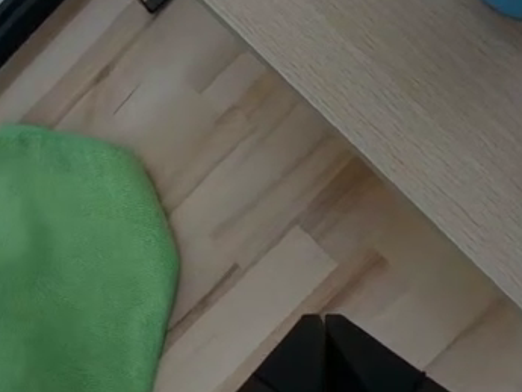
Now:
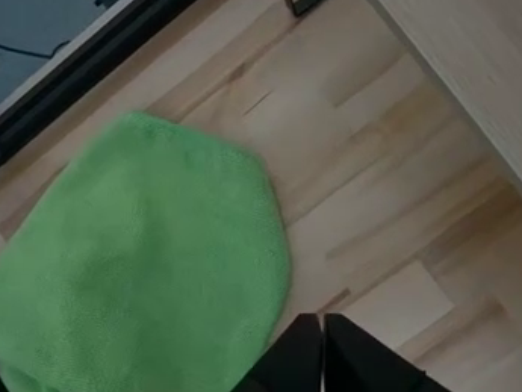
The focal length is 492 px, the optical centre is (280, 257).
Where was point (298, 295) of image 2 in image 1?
[190, 278]
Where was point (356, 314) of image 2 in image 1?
[247, 286]
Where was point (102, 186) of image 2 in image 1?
out of view
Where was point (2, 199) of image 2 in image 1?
out of view
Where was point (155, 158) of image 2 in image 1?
[31, 165]
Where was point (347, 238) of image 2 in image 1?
[228, 215]
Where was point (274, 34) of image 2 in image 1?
[134, 30]
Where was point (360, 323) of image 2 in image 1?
[253, 294]
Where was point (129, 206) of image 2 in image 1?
[12, 216]
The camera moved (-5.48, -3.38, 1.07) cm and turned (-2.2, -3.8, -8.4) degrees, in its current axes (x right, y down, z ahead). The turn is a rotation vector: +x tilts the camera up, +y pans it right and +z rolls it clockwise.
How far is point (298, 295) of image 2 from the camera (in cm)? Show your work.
Same point in image 1: (190, 278)
Lens distortion: small
Corrected for the turn = (190, 278) rotated by (2.2, 3.8, 8.4) degrees = (223, 248)
Shift in x = 223 - 298 = -75 px
Pixels from centre = 223 - 280 = -57 px
Depth = (focal length * move right - pixels from centre * move ahead) / shift = (492 * (-5.48) - (-57) * 1.07) / (-75) = (-2696.16 - (-60.99)) / (-75) = -2635.17 / (-75) = 35.1 cm
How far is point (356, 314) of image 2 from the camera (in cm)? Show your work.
Same point in image 1: (247, 286)
Lens distortion: small
Corrected for the turn = (247, 286) rotated by (2.2, 3.8, 8.4) degrees = (277, 264)
Shift in x = 277 - 356 = -79 px
Pixels from centre = 277 - 280 = -3 px
Depth = (focal length * move right - pixels from centre * move ahead) / shift = (492 * (-5.48) - (-3) * 1.07) / (-79) = (-2696.16 - (-3.21)) / (-79) = -2692.95 / (-79) = 34.1 cm
